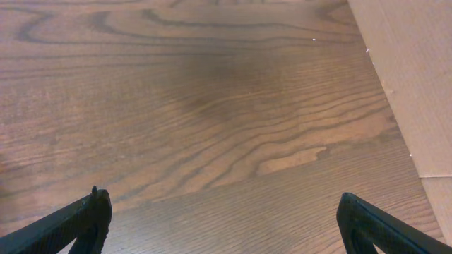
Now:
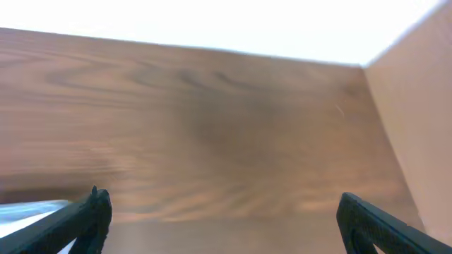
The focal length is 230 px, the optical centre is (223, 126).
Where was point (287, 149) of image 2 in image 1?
[245, 101]
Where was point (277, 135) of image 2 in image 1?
[231, 84]
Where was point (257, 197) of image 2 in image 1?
[210, 168]
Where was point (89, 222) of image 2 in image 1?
on the gripper
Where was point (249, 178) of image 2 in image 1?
[198, 147]
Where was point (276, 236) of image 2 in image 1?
[238, 210]
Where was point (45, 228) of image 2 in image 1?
on the gripper
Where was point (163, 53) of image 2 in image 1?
out of view
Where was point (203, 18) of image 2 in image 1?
out of view
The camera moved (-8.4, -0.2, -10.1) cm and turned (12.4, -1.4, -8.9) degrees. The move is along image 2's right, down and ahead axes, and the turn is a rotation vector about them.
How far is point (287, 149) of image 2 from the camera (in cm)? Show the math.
Same point in image 1: (245, 101)
Lens distortion: small
Corrected for the turn = (245, 101) rotated by (-12.4, 1.4, 8.9) degrees = (250, 155)
Shift in x = 250 - 287 = -37 px
Pixels from centre = 250 - 223 = 27 px
Depth = (focal length * move right - pixels from centre * move ahead) / shift = (230 * (-8.4) - 27 * (-10.1)) / (-37) = (-1932 - (-272.7)) / (-37) = -1659.3 / (-37) = 44.8 cm
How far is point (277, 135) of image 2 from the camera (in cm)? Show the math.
Same point in image 1: (231, 84)
Lens distortion: small
Corrected for the turn = (231, 84) rotated by (-12.4, 1.4, 8.9) degrees = (239, 136)
Shift in x = 239 - 277 = -38 px
Pixels from centre = 239 - 223 = 16 px
Depth = (focal length * move right - pixels from centre * move ahead) / shift = (230 * (-8.4) - 16 * (-10.1)) / (-38) = (-1932 - (-161.6)) / (-38) = -1770.4 / (-38) = 46.6 cm
